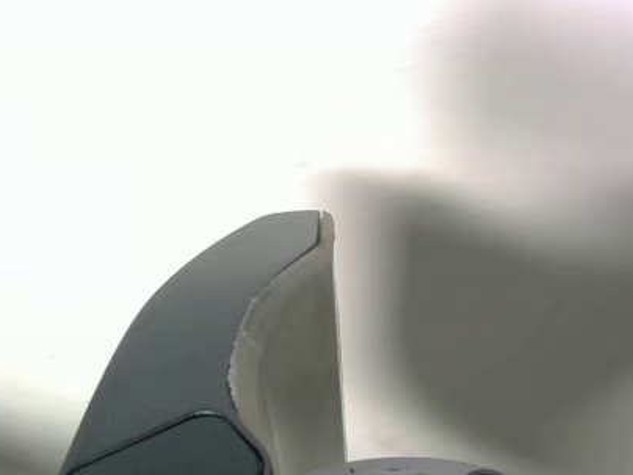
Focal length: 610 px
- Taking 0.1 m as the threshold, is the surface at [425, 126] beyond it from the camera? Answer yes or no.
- Yes
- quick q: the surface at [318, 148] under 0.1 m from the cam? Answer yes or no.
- No
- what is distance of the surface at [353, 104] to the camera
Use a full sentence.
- In camera coordinates, the surface at [353, 104] has a depth of 0.191 m.
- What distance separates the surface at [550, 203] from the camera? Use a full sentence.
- The range from the camera to the surface at [550, 203] is 0.190 m.
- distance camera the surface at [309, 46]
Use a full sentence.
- From the viewpoint of this photo, the surface at [309, 46] is 0.187 m away.
